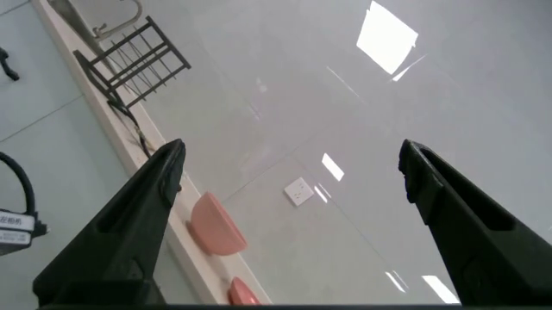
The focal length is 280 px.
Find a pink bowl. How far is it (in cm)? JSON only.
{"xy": [213, 231], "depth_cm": 54.0}
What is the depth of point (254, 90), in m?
1.271
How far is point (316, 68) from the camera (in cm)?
130.5
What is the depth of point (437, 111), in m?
1.206
